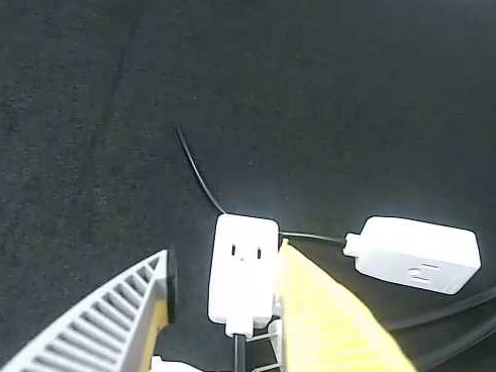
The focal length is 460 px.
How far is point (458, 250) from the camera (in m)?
0.21
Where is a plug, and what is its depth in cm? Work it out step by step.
Location: (399, 251)
Opposite edges: (407, 284), (418, 221)
Apparent span = √((418 - 407)² + (284 - 221)²) = 64 px
Real span ≈ 3.0 cm
Distance = focal length × real span / apparent span = 460 × 3.0 / 64 = 21.6 cm
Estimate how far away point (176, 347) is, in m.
0.20
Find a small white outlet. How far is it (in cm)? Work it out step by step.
Location: (245, 241)
Opposite edges: (237, 331), (248, 218)
Apparent span = √((248 - 237)² + (331 - 218)²) = 114 px
Real span ≈ 5.2 cm
Distance = focal length × real span / apparent span = 460 × 5.2 / 114 = 21.0 cm
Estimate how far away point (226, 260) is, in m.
0.20
